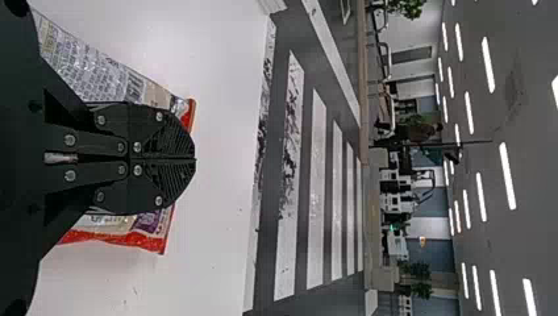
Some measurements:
> Relative to the camera, is point (66,260) farther off than point (503,63)?
1) Yes
2) No
2
> Nearer to camera: point (233,38), or point (409,157)?
1) point (233,38)
2) point (409,157)
1
> farther from camera: point (350,111) than point (270,261)?
1) Yes
2) No
1
